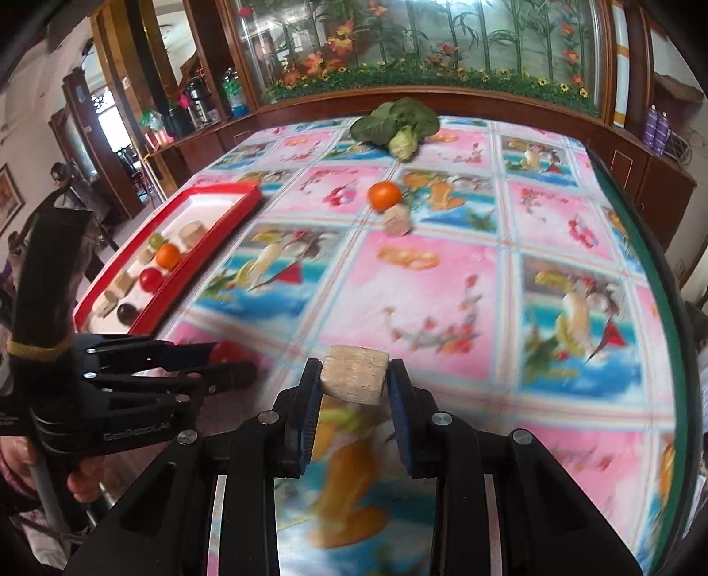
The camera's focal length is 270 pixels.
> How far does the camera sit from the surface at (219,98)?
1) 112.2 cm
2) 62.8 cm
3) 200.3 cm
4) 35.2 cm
1
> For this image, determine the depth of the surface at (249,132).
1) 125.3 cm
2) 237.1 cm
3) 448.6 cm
1
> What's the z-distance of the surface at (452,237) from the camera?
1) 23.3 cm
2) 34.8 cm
1
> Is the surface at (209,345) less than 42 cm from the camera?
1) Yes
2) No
1
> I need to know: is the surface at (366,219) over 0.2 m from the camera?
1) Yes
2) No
1
